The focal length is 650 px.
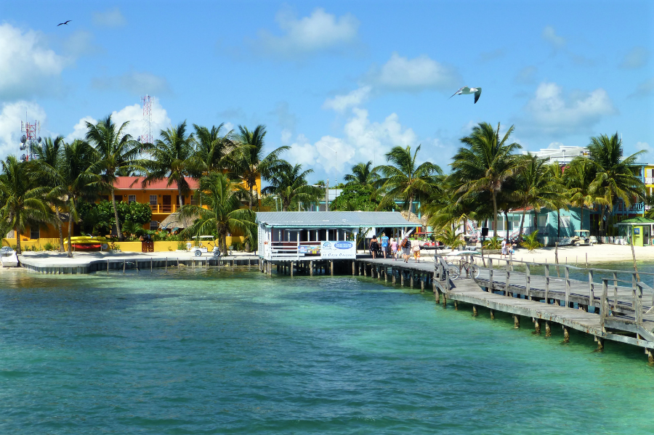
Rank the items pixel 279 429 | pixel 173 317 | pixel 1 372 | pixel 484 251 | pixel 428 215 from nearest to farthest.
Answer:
pixel 279 429, pixel 1 372, pixel 173 317, pixel 484 251, pixel 428 215

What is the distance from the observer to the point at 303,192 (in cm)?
5738

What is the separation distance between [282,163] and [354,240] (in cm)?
1815

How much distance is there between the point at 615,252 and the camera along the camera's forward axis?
52.8m

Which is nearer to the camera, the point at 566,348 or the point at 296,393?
the point at 296,393

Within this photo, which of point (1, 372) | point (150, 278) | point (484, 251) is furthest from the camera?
point (484, 251)

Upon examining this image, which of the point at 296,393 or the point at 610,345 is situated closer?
the point at 296,393

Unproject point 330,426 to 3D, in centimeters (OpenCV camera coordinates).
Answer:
(8, 406, 1255)

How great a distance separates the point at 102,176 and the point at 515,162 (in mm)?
33575

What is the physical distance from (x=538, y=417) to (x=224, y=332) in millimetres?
11476

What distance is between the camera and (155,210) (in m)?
62.9

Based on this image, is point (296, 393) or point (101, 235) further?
point (101, 235)

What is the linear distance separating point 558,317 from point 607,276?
75.7 ft

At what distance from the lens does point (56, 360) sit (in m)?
17.6

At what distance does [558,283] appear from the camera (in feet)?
79.5

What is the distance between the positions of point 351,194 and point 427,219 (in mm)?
10758

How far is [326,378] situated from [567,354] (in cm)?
678

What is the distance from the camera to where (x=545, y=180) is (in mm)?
53281

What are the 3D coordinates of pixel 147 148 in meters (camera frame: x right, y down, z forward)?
(-15.94, -6.12, 57.28)

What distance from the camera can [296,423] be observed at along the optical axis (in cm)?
1271

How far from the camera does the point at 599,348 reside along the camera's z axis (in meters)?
17.6

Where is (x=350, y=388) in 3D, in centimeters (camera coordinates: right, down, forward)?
(54, 393, 1487)

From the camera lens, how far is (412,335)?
2061 centimetres
